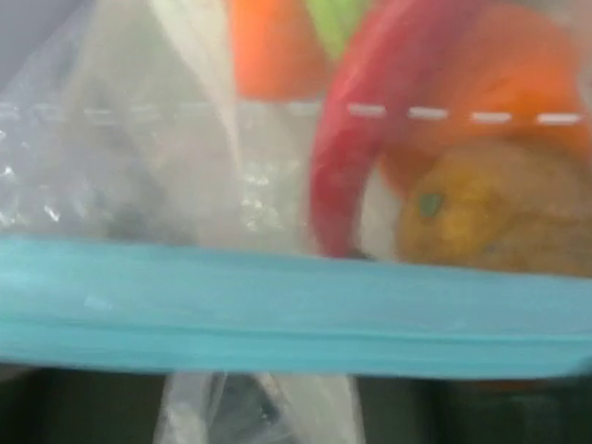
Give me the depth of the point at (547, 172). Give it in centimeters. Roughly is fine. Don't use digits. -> Eighteen centimetres
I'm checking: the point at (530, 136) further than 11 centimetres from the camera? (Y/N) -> Y
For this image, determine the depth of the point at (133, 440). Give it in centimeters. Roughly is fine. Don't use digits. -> Eleven centimetres
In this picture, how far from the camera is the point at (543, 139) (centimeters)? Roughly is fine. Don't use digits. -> Eighteen centimetres
